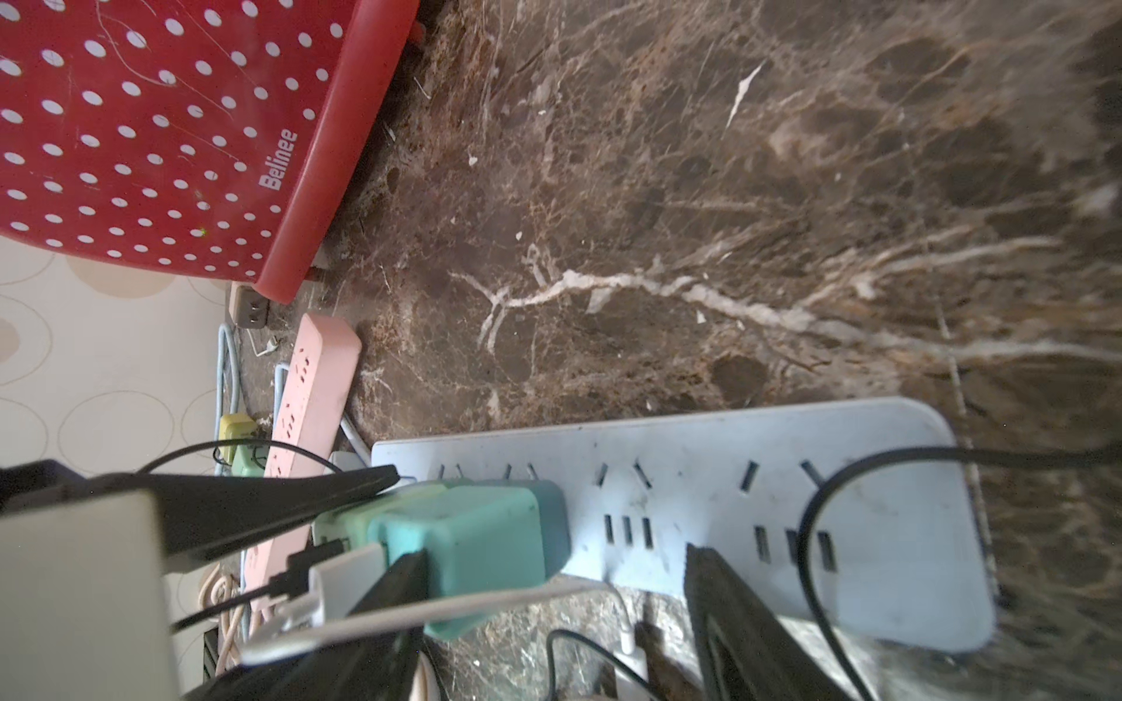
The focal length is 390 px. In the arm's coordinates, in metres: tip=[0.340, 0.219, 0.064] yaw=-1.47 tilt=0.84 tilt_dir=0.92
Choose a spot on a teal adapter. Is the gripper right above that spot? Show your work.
Teal adapter: at (480, 547)
Spot straight below the gripper: (618, 538)
Offset right in the image ~ -0.021 m
Offset up in the image ~ 0.002 m
Image right, in the arm's axes = (cos(yaw), sin(yaw)) = (cos(-1.47), sin(-1.47)) = (0.101, -0.995)
Image up, in the arm's axes = (-sin(yaw), cos(yaw)) = (0.995, 0.101)
Move = offset right * image right + offset up * image up = -0.021 * (0.101, -0.995) + 0.002 * (0.995, 0.101) = (0.000, 0.021) m
New position = tip + move = (0.340, 0.219) + (0.000, 0.021) = (0.340, 0.240) m
Distance to move = sqrt(0.000**2 + 0.021**2) = 0.021 m
Lined up (within 0.02 m)? 0.021 >= 0.02, so no
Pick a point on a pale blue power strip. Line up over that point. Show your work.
Pale blue power strip: at (699, 486)
Spot straight below the gripper: (618, 538)
Offset right in the image ~ 0.024 m
Offset up in the image ~ 0.019 m
Image right, in the arm's axes = (cos(yaw), sin(yaw)) = (cos(-1.47), sin(-1.47)) = (0.101, -0.995)
Image up, in the arm's axes = (-sin(yaw), cos(yaw)) = (0.995, 0.101)
Move = offset right * image right + offset up * image up = 0.024 * (0.101, -0.995) + 0.019 * (0.995, 0.101) = (0.021, -0.022) m
New position = tip + move = (0.340, 0.219) + (0.021, -0.022) = (0.361, 0.197) m
Distance to move = sqrt(0.021**2 + (-0.022)**2) = 0.030 m
Lined up already (within 0.02 m)? 0.030 >= 0.02, so no
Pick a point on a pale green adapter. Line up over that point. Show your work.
Pale green adapter: at (339, 522)
Spot straight below the gripper: (618, 538)
Offset right in the image ~ -0.076 m
Offset up in the image ~ 0.000 m
Image right, in the arm's axes = (cos(yaw), sin(yaw)) = (cos(-1.47), sin(-1.47)) = (0.101, -0.995)
Image up, in the arm's axes = (-sin(yaw), cos(yaw)) = (0.995, 0.101)
Move = offset right * image right + offset up * image up = -0.076 * (0.101, -0.995) + 0.000 * (0.995, 0.101) = (-0.008, 0.076) m
New position = tip + move = (0.340, 0.219) + (-0.008, 0.076) = (0.332, 0.295) m
Distance to move = sqrt((-0.008)**2 + 0.076**2) = 0.076 m
Lined up already (within 0.02 m)? 0.076 >= 0.02, so no
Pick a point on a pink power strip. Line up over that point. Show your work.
Pink power strip: at (315, 388)
Spot straight below the gripper: (618, 538)
Offset right in the image ~ -0.230 m
Offset up in the image ~ 0.035 m
Image right, in the arm's axes = (cos(yaw), sin(yaw)) = (cos(-1.47), sin(-1.47)) = (0.101, -0.995)
Image up, in the arm's axes = (-sin(yaw), cos(yaw)) = (0.995, 0.101)
Move = offset right * image right + offset up * image up = -0.230 * (0.101, -0.995) + 0.035 * (0.995, 0.101) = (0.012, 0.232) m
New position = tip + move = (0.340, 0.219) + (0.012, 0.232) = (0.352, 0.451) m
Distance to move = sqrt(0.012**2 + 0.232**2) = 0.232 m
Lined up already (within 0.02 m)? 0.232 >= 0.02, so no
